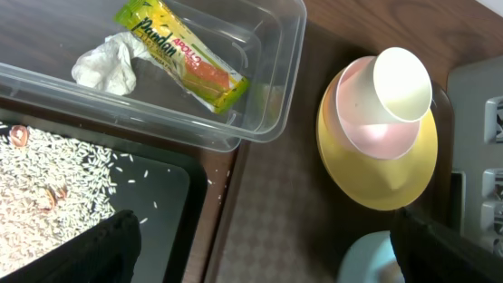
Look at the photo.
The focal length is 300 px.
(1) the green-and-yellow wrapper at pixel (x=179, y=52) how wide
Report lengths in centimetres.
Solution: I'd put it at 4.4 cm.
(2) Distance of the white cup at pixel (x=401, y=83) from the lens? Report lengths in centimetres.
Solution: It's about 30.6 cm away.
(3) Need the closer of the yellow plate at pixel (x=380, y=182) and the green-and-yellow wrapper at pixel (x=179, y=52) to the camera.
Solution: the green-and-yellow wrapper
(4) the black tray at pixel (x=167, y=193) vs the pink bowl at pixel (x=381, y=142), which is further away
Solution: The pink bowl lies farther out.
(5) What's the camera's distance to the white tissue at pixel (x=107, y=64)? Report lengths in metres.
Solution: I'd say 0.251 m.
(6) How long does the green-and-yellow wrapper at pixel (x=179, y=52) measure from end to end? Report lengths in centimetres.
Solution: 13.5 cm, roughly.
